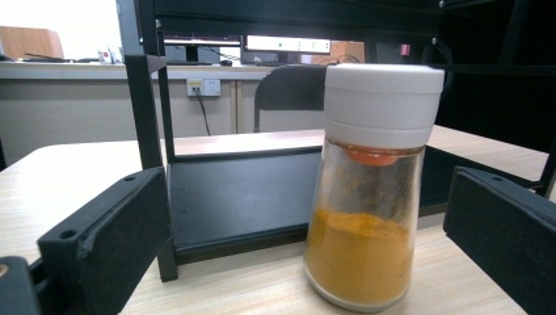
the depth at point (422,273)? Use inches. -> In camera coordinates, point (422,273) has a depth of 9.0in.
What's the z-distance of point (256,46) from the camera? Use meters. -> Looking through the camera, point (256,46) is about 1.859m away.
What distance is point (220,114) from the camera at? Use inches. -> The depth of point (220,114) is 62.7in.
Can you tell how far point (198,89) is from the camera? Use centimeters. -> The distance between the lens and point (198,89) is 150.7cm.
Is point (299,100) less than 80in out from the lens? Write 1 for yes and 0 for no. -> 1
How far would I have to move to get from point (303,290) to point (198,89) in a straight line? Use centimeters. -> The Euclidean distance from point (303,290) to point (198,89) measures 144.4cm.
